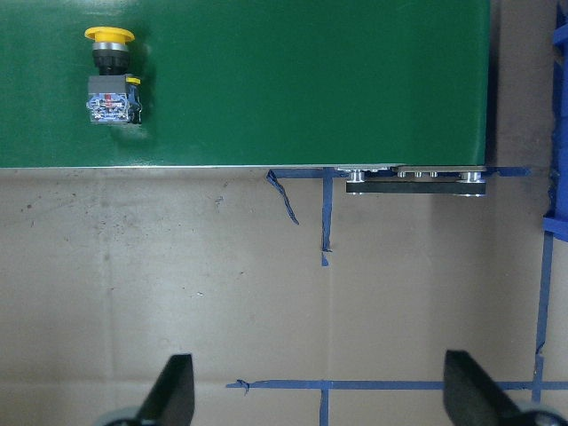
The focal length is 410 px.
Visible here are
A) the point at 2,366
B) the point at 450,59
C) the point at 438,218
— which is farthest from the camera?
the point at 2,366

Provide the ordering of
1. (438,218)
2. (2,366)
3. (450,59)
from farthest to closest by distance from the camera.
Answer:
(2,366) → (438,218) → (450,59)

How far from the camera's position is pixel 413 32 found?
1.179 ft

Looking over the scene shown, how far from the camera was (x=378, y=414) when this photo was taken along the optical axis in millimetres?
472

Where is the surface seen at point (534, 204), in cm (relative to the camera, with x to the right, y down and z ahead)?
(26.6, -0.9, 44.0)

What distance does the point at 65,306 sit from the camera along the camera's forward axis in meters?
0.47

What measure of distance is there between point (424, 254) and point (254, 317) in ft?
0.66

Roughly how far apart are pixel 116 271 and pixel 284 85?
0.907 ft

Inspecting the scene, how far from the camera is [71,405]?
0.48 meters

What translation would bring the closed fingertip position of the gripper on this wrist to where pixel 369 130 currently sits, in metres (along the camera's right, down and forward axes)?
(0.063, -0.132, 0.209)

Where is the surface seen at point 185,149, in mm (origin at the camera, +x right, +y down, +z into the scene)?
(-91, -58, 376)

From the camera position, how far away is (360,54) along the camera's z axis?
0.36 m

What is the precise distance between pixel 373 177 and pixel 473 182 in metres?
0.09

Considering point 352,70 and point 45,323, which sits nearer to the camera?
point 352,70

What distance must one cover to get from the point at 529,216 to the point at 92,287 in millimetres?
486

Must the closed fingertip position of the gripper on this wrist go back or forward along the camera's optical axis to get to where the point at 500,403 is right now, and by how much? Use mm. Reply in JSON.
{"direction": "back", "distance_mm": 50}

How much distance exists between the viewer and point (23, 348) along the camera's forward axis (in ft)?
1.56

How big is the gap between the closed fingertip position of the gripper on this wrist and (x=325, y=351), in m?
0.32

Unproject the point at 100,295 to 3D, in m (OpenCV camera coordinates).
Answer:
(-0.209, 0.093, 0.466)

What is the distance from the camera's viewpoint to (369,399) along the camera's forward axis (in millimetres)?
470

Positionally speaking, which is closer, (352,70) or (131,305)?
(352,70)

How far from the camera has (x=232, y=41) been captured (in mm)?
365

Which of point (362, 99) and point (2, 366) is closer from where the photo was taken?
point (362, 99)

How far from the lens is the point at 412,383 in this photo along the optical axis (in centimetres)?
46.6

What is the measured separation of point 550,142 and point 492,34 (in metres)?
0.13

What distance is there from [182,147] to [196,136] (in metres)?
0.02

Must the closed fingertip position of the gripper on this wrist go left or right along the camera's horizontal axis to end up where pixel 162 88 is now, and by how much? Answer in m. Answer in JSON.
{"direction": "left", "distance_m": 0.123}
